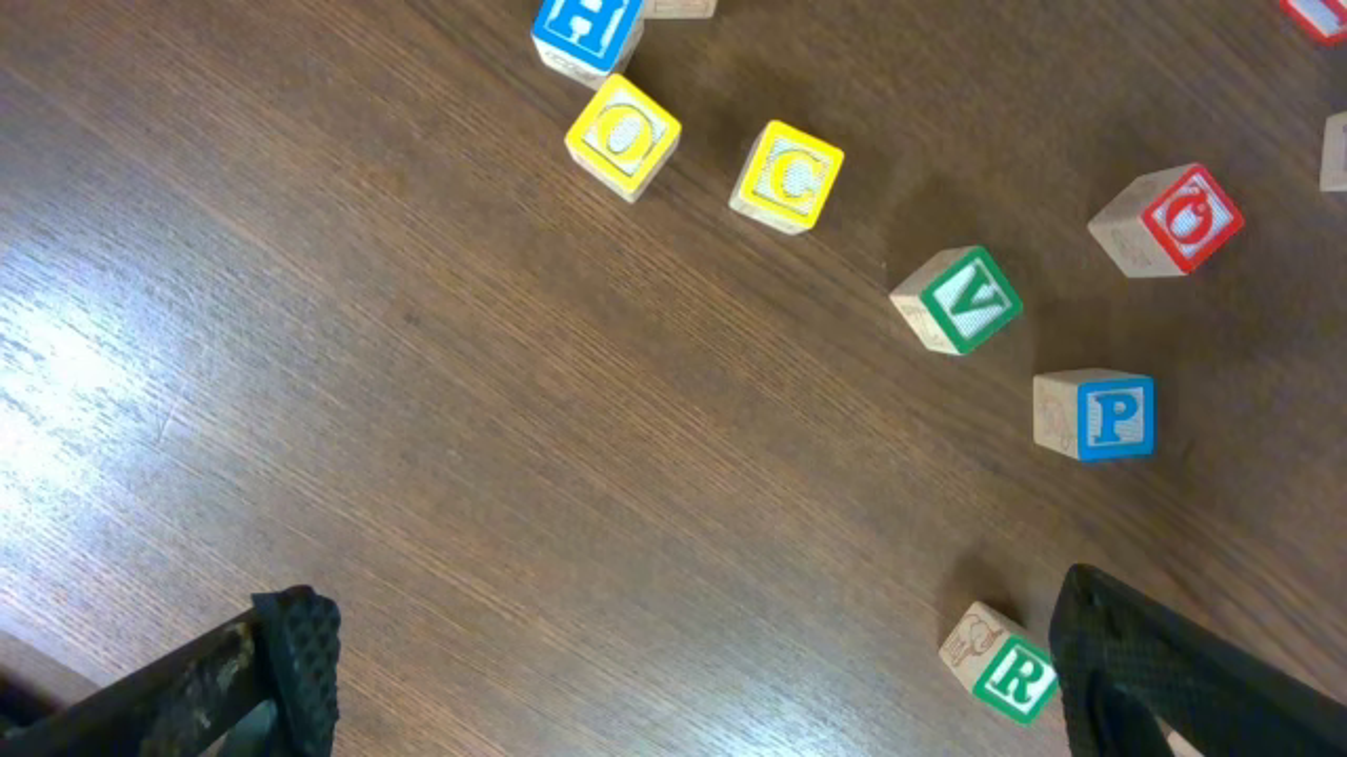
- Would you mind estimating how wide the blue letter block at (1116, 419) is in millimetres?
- 30 mm.
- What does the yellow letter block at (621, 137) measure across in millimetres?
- 32 mm.
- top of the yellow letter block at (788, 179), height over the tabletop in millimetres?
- 30 mm.
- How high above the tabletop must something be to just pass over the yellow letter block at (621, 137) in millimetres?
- 31 mm.
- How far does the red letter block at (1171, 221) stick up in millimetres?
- 31 mm.
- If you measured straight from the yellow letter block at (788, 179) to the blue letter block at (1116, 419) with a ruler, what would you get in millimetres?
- 155 mm.
